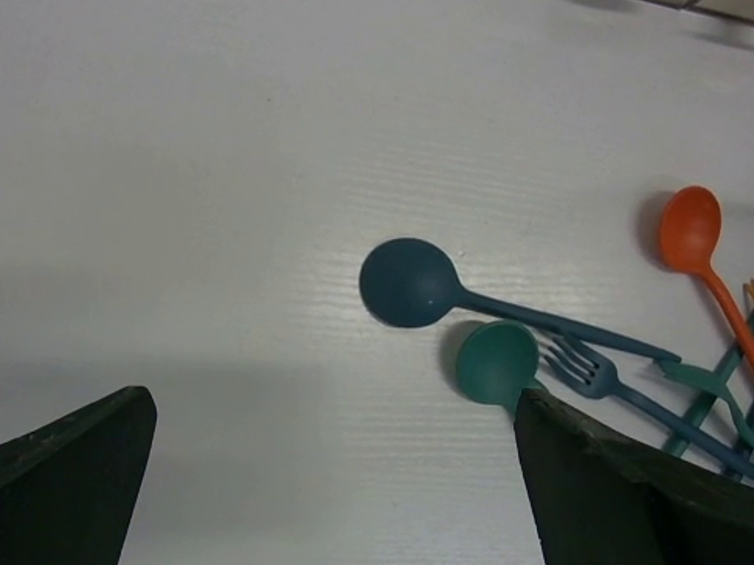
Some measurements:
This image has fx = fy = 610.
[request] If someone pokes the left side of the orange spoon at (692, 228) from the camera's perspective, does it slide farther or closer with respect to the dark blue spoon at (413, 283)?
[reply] Farther
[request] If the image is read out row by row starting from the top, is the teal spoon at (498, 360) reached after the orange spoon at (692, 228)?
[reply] Yes
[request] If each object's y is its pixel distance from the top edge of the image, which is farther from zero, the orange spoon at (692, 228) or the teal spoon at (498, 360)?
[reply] The teal spoon
